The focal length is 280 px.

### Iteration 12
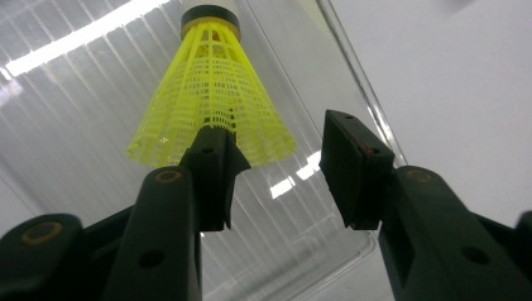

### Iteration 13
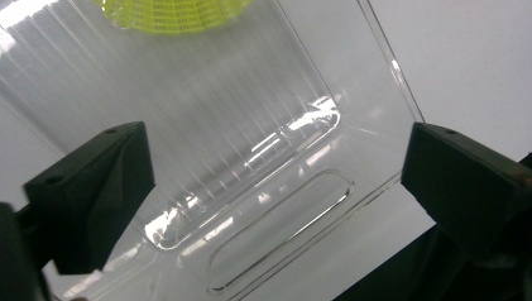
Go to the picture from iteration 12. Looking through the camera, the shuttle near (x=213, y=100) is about 4.0 inches away.
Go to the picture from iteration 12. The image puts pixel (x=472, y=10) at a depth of 6.6 inches.
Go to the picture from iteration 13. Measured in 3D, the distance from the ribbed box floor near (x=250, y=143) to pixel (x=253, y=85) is 1.5 inches.
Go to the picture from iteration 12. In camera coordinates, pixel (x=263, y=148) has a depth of 4.5 inches.
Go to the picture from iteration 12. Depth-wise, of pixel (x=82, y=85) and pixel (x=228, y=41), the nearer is pixel (x=228, y=41).
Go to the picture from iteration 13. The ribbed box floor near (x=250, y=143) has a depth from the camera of 7.0 inches.
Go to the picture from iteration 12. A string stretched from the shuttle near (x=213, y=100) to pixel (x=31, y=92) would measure 4.1 inches.
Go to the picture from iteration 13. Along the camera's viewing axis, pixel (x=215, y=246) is 7.6 inches out.
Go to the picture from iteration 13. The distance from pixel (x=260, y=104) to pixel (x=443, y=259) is 10.1 inches.
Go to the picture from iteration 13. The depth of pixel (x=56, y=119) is 5.9 inches.
